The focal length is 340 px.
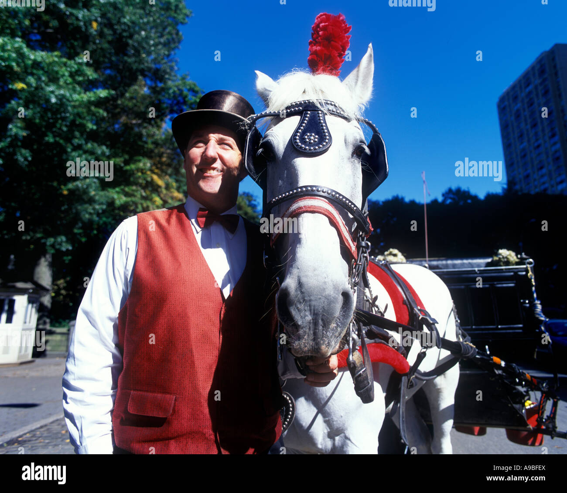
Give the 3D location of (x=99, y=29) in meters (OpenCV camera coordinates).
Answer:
(-6.64, -7.84, 12.36)

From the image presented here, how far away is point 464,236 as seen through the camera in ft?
80.2

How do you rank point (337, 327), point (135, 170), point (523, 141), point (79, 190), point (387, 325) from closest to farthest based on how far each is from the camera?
point (337, 327) < point (387, 325) < point (79, 190) < point (135, 170) < point (523, 141)

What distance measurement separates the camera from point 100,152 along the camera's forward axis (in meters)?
10.8

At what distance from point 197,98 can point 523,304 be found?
47.2 ft

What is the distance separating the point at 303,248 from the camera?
1.23m

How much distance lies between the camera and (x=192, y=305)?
55.6 inches

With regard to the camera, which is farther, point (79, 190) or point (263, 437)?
point (79, 190)

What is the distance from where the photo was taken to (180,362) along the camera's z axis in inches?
53.4

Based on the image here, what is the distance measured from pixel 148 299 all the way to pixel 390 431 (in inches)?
74.5

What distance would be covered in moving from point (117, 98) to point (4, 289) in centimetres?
854

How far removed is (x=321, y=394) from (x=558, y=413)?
628 cm

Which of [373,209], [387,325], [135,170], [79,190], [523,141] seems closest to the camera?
[387,325]

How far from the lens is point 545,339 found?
3.56 m

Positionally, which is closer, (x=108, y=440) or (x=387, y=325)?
(x=108, y=440)

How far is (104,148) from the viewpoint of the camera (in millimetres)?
10953

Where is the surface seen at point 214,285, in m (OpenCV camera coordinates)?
(-0.30, 0.17, 1.48)

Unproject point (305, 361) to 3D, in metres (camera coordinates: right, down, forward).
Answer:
(0.09, 0.47, 1.39)

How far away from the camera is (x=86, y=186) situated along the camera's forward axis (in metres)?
10.7

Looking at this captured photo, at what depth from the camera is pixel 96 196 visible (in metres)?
11.1

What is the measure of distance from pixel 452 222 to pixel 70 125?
77.8 feet

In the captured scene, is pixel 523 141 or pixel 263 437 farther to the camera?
pixel 523 141

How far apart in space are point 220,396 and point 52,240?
1183 cm
